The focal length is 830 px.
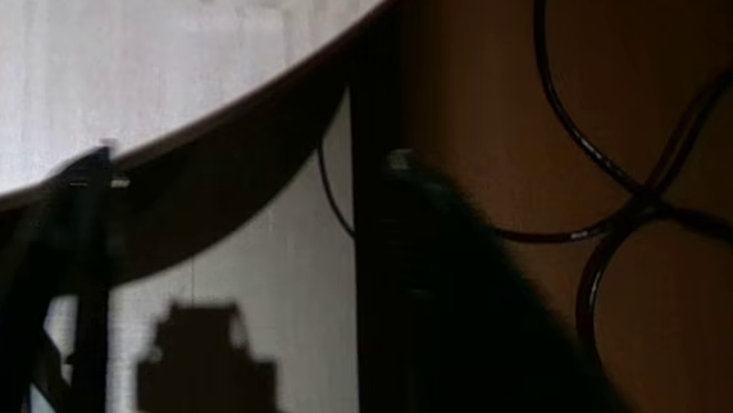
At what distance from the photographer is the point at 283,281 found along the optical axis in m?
0.70

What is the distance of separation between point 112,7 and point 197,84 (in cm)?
3.5

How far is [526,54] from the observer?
635 mm

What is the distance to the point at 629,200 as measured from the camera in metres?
0.63

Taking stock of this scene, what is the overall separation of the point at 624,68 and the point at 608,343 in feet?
0.66

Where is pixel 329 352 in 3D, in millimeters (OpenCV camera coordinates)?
(-33, 123, 701)

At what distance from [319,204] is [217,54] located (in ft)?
1.63

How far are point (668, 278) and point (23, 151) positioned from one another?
0.51m

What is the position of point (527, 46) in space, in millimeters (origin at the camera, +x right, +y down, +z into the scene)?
(113, -116, 636)

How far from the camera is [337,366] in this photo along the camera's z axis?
0.70 meters

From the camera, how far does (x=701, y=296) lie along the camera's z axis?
0.63 metres

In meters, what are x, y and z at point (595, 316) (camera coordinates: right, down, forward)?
(0.152, 0.076, 0.609)

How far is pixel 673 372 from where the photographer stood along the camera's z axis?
0.61m

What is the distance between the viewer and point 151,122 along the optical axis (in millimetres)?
236

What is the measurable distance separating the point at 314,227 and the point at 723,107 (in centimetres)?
32.0

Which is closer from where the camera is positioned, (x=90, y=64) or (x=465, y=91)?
(x=90, y=64)

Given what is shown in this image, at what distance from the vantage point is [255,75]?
9.64 inches

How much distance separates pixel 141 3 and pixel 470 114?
0.41 metres

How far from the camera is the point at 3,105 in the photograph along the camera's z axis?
225 mm
